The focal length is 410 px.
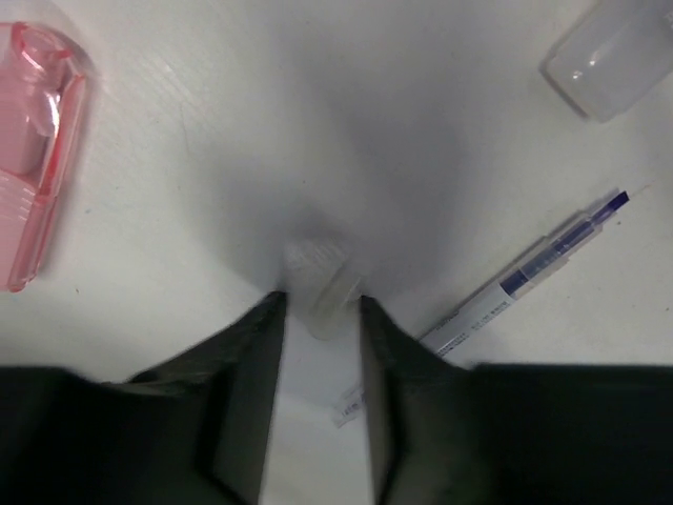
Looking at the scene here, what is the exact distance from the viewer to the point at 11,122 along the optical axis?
0.103m

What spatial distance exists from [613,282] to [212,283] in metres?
0.143

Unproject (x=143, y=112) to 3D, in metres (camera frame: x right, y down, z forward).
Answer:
(-0.052, -0.039, 0.110)

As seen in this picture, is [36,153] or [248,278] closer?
[36,153]

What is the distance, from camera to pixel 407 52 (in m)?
0.101

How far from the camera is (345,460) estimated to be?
220mm

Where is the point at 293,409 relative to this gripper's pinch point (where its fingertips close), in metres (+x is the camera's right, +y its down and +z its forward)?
(-0.014, 0.055, 0.043)

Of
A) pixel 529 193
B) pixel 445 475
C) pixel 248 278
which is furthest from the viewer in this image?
pixel 248 278

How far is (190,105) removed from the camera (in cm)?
10.9

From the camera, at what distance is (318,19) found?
0.319ft

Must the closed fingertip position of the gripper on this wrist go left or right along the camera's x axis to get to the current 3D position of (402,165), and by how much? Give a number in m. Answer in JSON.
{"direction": "right", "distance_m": 0.025}

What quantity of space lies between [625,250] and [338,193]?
9.9 centimetres

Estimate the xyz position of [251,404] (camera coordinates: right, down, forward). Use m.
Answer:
(-0.018, 0.031, 0.087)

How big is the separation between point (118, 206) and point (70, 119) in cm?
2.9

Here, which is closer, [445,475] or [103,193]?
[445,475]

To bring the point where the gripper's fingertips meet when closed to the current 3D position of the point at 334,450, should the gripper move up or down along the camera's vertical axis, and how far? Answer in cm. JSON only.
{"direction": "down", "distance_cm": 8.5}

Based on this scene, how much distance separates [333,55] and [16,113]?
81 millimetres

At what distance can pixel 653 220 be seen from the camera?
0.130 meters

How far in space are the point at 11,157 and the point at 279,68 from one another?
0.074 m

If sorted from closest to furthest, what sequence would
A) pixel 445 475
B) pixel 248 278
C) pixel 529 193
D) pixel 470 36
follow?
pixel 445 475 → pixel 470 36 → pixel 529 193 → pixel 248 278

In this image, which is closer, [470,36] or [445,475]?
[445,475]

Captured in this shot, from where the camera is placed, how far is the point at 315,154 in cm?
11.7

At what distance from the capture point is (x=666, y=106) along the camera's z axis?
10.9 centimetres

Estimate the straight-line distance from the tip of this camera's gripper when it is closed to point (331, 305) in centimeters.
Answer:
0.6

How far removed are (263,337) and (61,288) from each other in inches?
3.71

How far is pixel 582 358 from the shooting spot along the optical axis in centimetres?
17.0

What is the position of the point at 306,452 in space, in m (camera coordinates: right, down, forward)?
(-0.016, 0.103, 0.216)
